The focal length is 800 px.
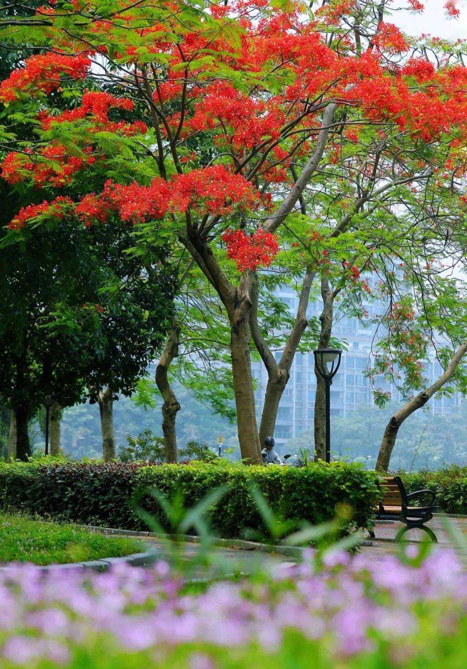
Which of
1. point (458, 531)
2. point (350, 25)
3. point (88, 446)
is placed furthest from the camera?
point (88, 446)

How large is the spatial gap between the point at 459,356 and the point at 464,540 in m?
19.1

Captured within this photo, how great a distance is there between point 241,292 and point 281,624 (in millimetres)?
11331

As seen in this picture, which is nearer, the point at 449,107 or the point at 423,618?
the point at 423,618

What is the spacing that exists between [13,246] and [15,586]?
1388 centimetres

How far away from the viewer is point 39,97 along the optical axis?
599 inches

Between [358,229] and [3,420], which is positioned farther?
[3,420]

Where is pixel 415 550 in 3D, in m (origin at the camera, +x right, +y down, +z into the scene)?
(0.73, 0.87, 3.22)

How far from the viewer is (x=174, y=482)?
13109 mm

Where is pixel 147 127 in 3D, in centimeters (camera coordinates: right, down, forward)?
(-183, -439, 1697)

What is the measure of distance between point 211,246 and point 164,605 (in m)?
17.7

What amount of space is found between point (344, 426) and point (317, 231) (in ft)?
209

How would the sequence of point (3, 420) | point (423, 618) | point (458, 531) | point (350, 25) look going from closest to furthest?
1. point (423, 618)
2. point (458, 531)
3. point (350, 25)
4. point (3, 420)

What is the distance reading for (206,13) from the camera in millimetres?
9680

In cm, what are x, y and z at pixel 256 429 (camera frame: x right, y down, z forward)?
(39, 159, 1340)

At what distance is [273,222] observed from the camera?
558 inches

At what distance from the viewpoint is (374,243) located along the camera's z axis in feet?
57.5

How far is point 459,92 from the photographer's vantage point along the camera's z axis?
546 inches

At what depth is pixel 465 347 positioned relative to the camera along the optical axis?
70.3 ft

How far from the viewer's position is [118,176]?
47.1 feet

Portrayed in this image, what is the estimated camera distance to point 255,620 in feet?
7.50

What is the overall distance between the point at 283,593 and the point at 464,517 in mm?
16743

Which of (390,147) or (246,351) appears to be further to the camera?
(390,147)
